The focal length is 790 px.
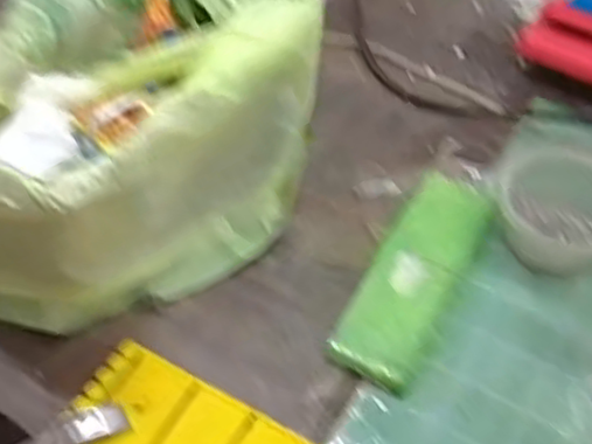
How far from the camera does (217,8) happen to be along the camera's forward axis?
59.6 centimetres

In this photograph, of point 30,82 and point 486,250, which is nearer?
point 30,82

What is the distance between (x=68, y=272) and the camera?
0.470 metres

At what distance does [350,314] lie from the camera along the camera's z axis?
0.528 metres

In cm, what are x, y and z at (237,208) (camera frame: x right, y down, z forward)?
(-4.3, -1.0, 57.9)

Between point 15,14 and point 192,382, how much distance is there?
28.2cm

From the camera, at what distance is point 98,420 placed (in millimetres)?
465

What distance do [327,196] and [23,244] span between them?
0.235 m

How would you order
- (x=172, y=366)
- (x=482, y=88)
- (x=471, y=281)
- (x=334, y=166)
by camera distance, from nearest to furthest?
(x=172, y=366) < (x=471, y=281) < (x=334, y=166) < (x=482, y=88)

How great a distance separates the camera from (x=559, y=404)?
50.4cm

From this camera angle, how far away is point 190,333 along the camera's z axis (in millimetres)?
536

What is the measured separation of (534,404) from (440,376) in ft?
0.201

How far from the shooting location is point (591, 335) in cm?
54.0

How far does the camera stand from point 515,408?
19.80 inches

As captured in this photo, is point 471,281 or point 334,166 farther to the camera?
point 334,166

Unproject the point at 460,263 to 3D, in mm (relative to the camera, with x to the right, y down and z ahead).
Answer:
(119, 30, 574)

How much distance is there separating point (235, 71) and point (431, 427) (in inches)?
10.51

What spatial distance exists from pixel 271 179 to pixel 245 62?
8.8 cm

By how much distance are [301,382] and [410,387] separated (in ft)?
0.227

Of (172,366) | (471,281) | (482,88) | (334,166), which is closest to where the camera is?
(172,366)

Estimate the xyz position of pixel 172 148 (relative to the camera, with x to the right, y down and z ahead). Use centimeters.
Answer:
(-8.0, -4.7, 51.3)

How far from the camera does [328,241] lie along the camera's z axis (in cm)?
59.3

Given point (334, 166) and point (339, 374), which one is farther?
point (334, 166)
